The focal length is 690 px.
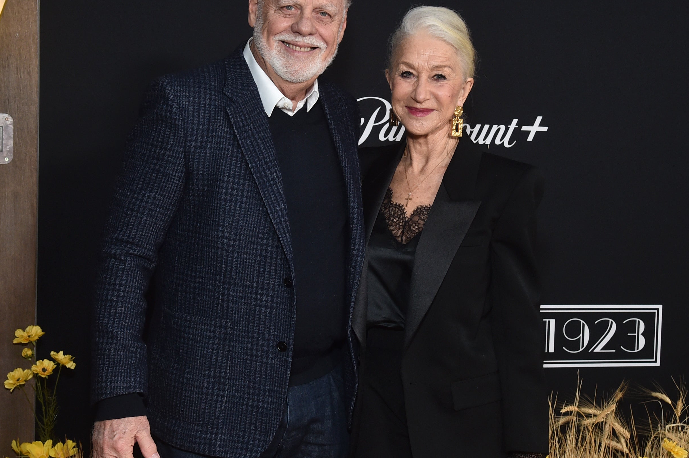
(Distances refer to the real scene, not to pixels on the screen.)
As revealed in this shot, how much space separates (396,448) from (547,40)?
1.83m

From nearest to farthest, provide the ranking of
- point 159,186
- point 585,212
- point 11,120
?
point 159,186 < point 11,120 < point 585,212

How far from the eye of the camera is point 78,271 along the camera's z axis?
2551 mm

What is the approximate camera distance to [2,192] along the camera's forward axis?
2.38 meters

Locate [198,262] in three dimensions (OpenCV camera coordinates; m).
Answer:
(-0.30, 0.07, 1.45)

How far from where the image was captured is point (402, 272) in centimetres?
159

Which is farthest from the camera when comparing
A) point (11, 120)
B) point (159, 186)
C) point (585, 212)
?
point (585, 212)

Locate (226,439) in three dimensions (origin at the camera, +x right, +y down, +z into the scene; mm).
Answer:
(-244, 432, 1432)

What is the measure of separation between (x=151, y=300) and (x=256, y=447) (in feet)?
4.26

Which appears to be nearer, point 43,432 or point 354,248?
point 354,248

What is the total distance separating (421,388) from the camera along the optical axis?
1534 millimetres

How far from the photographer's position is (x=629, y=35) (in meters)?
2.78

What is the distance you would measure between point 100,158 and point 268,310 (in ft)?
4.54

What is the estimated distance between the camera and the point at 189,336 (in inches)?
57.0

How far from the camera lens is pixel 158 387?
4.93ft

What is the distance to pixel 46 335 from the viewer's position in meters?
2.55

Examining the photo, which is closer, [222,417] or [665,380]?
[222,417]

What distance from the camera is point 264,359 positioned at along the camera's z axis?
144 centimetres

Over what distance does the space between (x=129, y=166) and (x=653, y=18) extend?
2294 mm

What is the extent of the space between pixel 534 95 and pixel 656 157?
580 millimetres

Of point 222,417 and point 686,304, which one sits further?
point 686,304

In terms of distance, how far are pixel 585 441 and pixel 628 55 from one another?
1.52 m

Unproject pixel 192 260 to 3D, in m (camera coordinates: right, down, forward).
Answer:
(-0.32, 0.07, 1.46)
